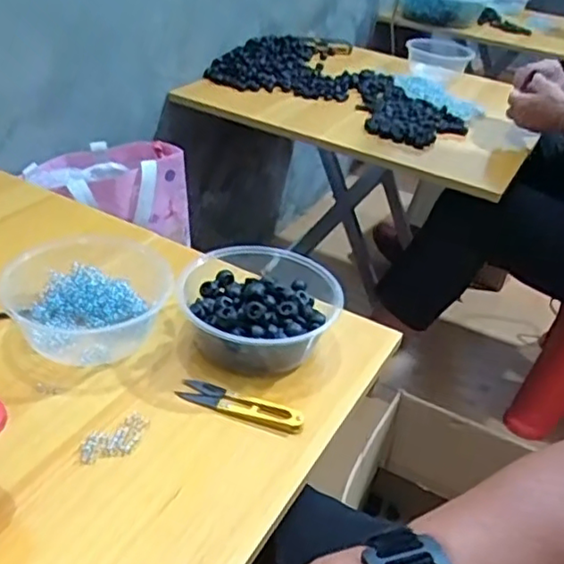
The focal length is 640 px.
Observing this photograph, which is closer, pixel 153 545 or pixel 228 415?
pixel 153 545

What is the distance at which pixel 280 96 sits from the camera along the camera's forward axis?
113.3cm

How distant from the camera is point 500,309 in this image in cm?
157.8

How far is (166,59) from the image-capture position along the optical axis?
1087mm

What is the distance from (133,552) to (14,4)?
0.72 meters

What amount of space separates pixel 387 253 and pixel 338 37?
0.53m

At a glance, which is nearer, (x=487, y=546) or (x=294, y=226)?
(x=487, y=546)

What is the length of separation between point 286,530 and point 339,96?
35.19 inches

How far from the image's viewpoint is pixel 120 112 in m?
1.02

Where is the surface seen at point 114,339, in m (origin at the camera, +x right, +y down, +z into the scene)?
(-0.144, 0.050, 0.543)

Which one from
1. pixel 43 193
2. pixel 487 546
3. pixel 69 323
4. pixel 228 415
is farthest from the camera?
pixel 43 193

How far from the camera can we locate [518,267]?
1.11 metres

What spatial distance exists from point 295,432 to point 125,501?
13.9cm

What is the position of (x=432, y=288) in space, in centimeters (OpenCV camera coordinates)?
(27.6, 1.3, 118.6)

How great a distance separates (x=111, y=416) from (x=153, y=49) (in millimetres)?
754

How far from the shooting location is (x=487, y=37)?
1.81 meters

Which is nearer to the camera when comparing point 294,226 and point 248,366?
point 248,366

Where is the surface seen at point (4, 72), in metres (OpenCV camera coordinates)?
(-0.360, -0.270, 0.823)

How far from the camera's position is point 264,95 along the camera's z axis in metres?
1.14

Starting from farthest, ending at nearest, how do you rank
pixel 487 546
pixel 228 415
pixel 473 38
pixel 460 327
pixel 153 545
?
pixel 473 38
pixel 460 327
pixel 228 415
pixel 153 545
pixel 487 546

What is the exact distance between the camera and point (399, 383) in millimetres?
1341

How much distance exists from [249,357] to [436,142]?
648mm

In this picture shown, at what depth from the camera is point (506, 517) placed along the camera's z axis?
0.30 metres
